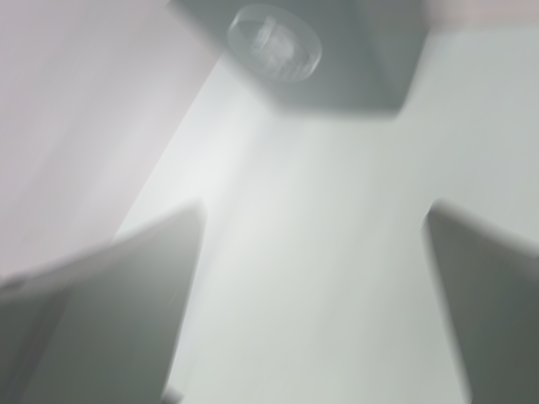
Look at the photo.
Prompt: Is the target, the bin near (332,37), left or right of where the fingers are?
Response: right

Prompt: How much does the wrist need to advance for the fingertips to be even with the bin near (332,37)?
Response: Approximately 359 mm.

